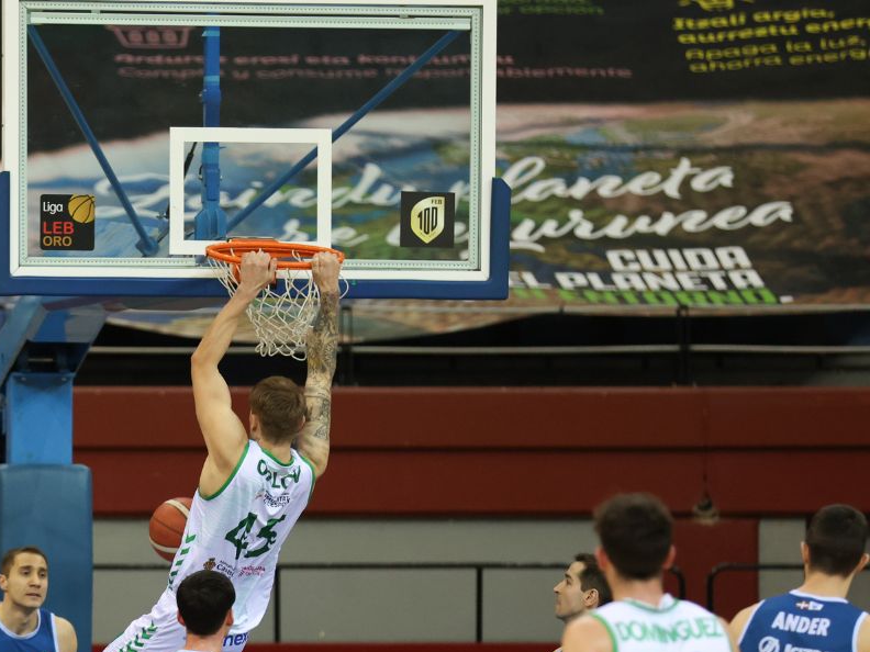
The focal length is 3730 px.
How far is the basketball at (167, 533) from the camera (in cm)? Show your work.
Opposite edges: (181, 497), (165, 560)
Actual size ≈ 28.9 cm
Apparent size = √((181 - 165)² + (560 - 497)²) = 65 px
Distance = focal length · actual size / apparent size = 3730 · 28.9 / 65 = 1658.4 cm
